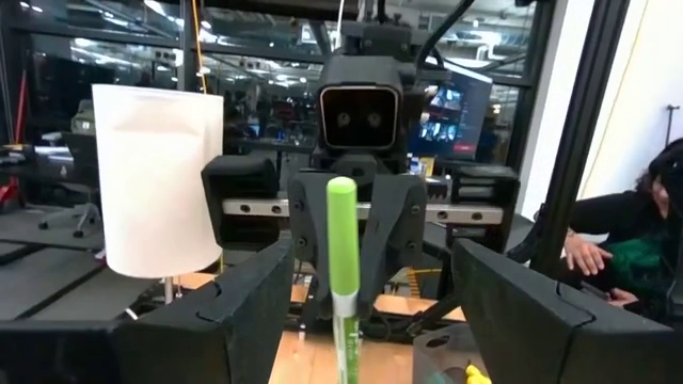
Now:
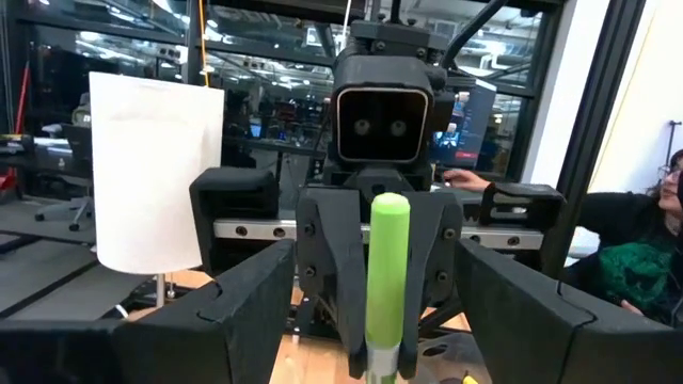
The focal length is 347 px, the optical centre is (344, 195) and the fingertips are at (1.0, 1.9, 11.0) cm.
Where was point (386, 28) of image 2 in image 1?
[371, 28]
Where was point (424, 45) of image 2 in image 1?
[406, 42]
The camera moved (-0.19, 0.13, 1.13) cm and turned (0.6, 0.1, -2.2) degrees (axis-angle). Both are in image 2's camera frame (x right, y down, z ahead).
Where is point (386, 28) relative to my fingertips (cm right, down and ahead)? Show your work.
Same point in image 1: (371, 28)
Lens distortion: small
With the camera's turn undone = (371, 28) rotated by (-0.6, -0.1, 2.2) degrees = (377, 34)
Shift in x = 377 - 386 = -9 px, too small to triangulate
Depth: about 21.3 cm
Right of the camera: about 2.6 cm
Down from the camera: about -10.4 cm
From the fingertips = (right, down, depth) - fingertips = (2.6, -10.4, 21.3) - (1.0, 1.9, 11.0) = (1.6, -12.3, 10.3) cm
Between the fingers? no
